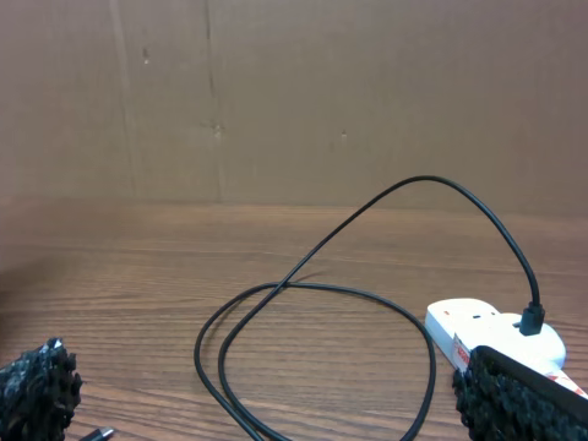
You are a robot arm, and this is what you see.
<question>Does the spot at pixel <218, 33> or the spot at pixel <114, 277> sit farther from the camera? Answer in JSON.</question>
<answer>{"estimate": "spot at pixel <218, 33>"}</answer>
<question>How much depth separates the spot at pixel <250, 324> from the spot at pixel <30, 203> (centimetres)? Answer in JSON.</question>
<answer>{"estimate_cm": 26.5}</answer>
<question>Would you say the spot at pixel <108, 74> lies more than 40 centimetres from where the camera is? Answer in JSON.</question>
<answer>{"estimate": true}</answer>
<question>What distance separates the spot at pixel <510, 120> from the camera (centimetres)? Answer in JSON.</question>
<answer>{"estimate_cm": 56.0}</answer>
<question>Camera distance of the spot at pixel <535, 361> (centimetres)? Answer in JSON.</question>
<answer>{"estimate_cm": 27.4}</answer>
